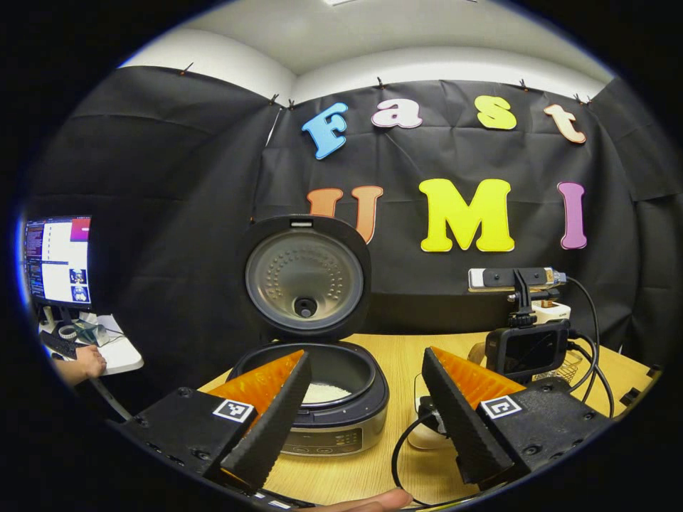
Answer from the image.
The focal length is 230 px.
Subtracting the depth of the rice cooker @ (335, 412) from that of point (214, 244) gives 659 mm.
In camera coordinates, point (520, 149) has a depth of 535 mm.
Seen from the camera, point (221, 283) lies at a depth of 850 mm.
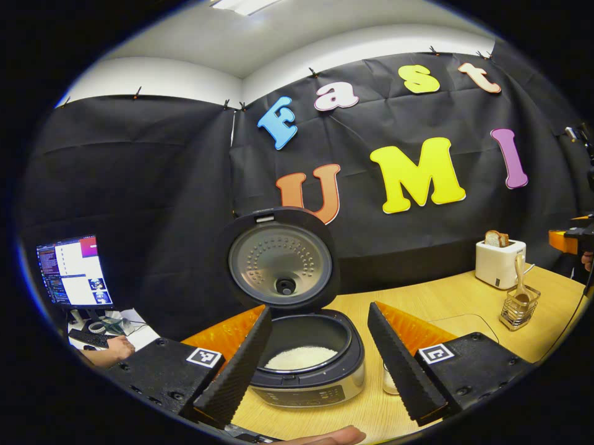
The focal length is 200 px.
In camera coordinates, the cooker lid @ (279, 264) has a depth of 364 mm.
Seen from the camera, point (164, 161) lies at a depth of 760 mm.
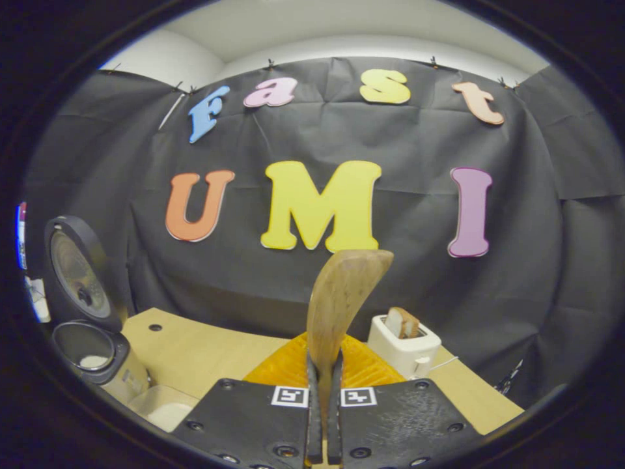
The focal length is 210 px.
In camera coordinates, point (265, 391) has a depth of 61 mm.
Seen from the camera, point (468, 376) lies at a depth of 340 mm.
